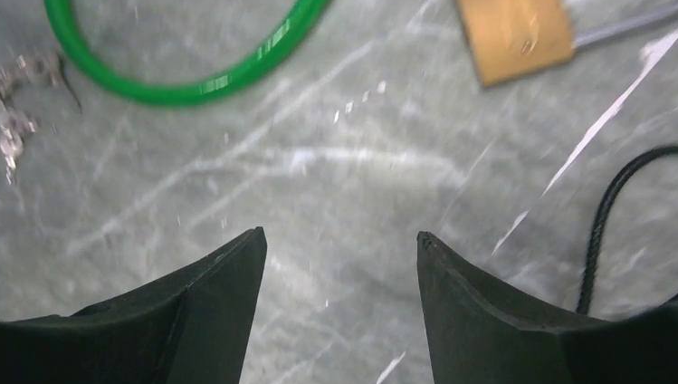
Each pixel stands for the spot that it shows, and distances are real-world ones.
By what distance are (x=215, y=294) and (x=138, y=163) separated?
180mm

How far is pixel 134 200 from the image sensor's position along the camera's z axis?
247mm

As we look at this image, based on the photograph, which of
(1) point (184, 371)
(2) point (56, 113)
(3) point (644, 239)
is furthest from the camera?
(2) point (56, 113)

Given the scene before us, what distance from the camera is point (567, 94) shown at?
0.194m

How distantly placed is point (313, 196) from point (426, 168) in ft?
0.211

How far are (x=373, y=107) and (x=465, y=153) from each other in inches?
2.19

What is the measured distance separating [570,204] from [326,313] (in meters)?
0.141

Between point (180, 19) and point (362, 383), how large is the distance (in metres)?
0.239

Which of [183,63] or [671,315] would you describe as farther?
[183,63]

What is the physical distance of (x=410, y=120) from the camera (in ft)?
0.692

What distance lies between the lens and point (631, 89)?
0.616 feet

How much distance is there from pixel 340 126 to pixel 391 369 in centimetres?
13.5

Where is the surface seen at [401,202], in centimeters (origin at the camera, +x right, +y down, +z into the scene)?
(3.4, 0.6, 21.2)

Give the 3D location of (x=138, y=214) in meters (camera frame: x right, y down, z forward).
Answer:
(-0.124, 0.014, 0.246)

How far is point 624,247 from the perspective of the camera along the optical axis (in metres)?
0.188

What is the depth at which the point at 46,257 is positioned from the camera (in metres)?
0.261

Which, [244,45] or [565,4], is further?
[244,45]

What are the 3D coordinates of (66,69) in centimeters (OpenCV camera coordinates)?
(-17.7, -8.0, 26.0)

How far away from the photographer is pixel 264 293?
22.8cm

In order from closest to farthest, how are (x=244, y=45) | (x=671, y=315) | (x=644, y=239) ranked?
(x=671, y=315)
(x=644, y=239)
(x=244, y=45)

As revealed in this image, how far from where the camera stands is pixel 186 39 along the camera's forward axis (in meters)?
0.241

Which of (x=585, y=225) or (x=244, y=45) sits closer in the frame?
(x=585, y=225)

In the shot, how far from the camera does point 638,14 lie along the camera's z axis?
187 millimetres
